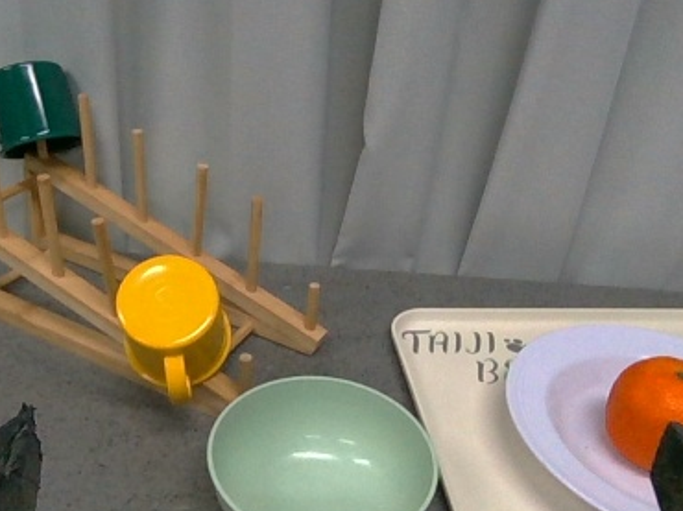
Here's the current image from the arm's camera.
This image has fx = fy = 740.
Q1. Could you work out how far sideways the hand must move to line up with the orange @ <656, 392>?
A. 23.9 cm left
B. 23.9 cm right
A1. B.

Q2. Along the approach direction, how far must the gripper still advance to reach the orange @ <656, 392>?
A. 61.8 cm
B. 30.6 cm
C. 87.9 cm
D. 43.5 cm
A2. B.

